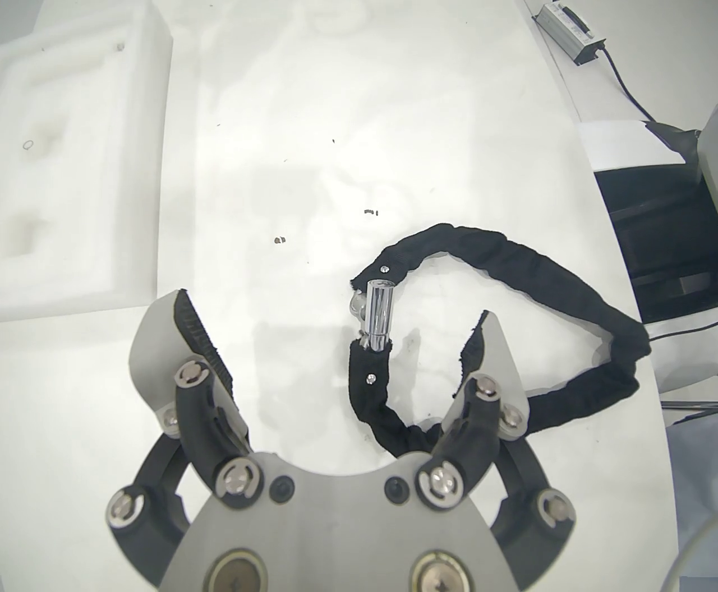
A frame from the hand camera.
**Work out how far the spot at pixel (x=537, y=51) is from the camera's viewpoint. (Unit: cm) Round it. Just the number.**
25

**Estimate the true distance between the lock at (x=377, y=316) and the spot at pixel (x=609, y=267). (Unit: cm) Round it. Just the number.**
21

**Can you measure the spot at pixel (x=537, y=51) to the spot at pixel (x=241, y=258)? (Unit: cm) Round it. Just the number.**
36

